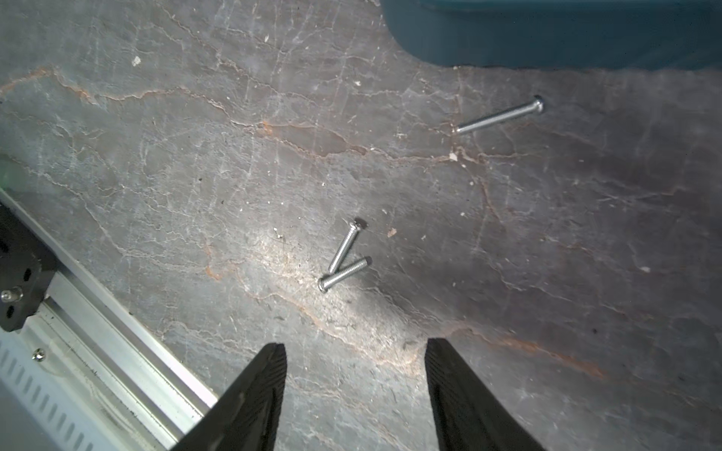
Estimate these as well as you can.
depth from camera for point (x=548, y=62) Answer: 12.7 cm
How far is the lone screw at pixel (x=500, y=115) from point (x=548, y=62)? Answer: 3.0 cm
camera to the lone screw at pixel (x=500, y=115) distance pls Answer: 13.8 cm
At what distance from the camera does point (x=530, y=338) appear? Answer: 14.0 cm
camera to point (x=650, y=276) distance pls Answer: 12.9 cm
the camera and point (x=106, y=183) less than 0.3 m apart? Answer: yes
